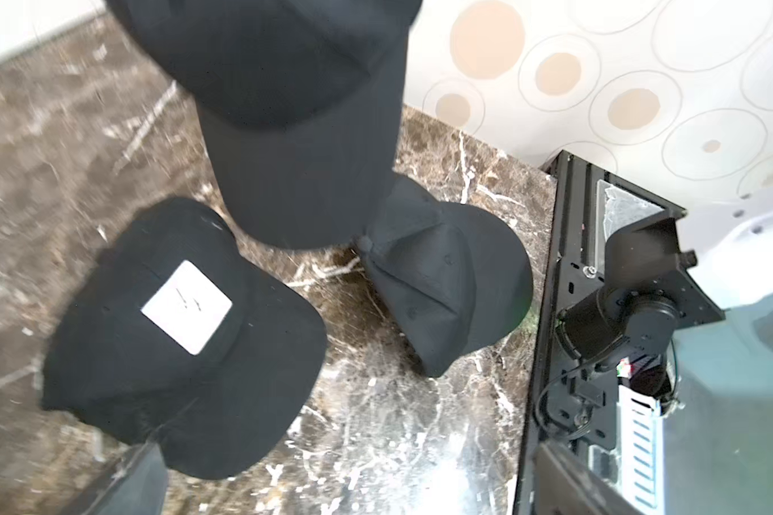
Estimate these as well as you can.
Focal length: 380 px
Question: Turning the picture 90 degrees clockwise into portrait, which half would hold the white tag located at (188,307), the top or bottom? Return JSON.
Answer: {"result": "top"}

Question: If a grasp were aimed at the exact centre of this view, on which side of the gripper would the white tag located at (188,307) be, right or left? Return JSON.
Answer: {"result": "left"}

